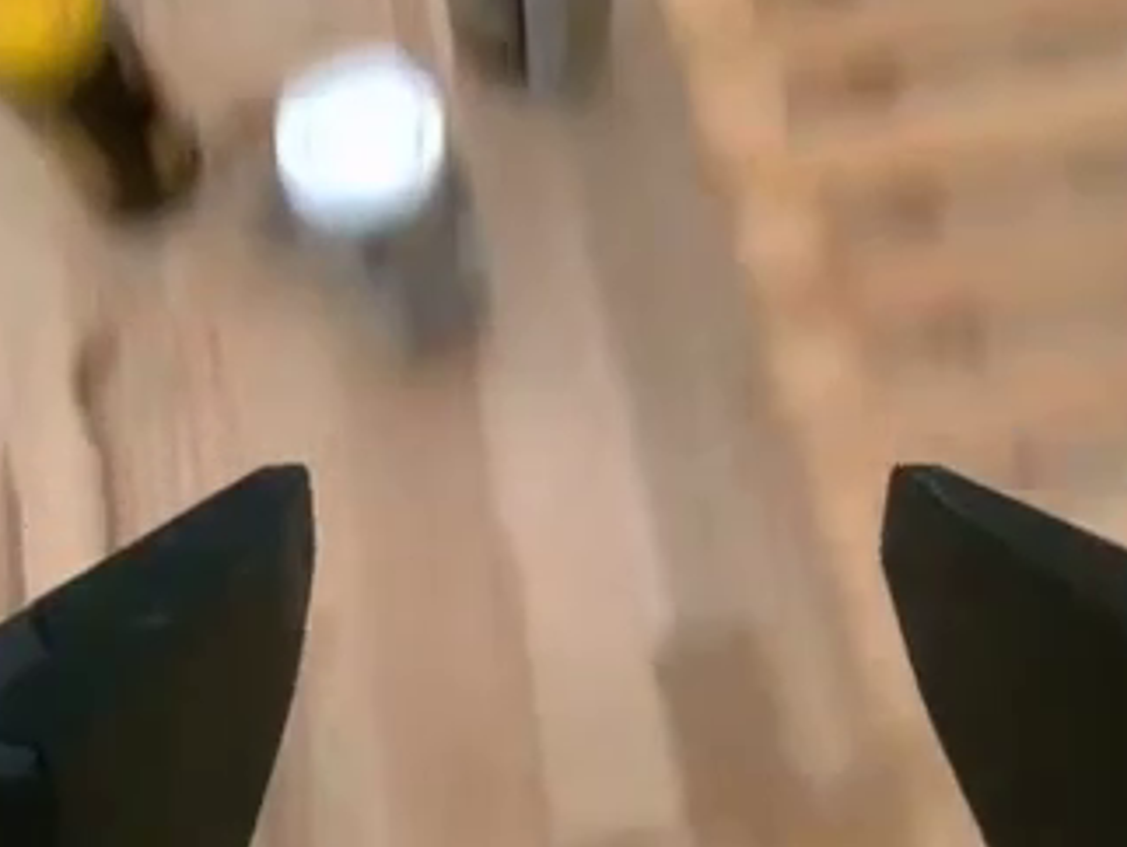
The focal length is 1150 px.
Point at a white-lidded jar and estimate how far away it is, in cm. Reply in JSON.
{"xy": [372, 180], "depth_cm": 29.2}
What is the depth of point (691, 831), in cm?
33.7
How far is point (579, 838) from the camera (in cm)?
33.7
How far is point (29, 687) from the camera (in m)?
0.064
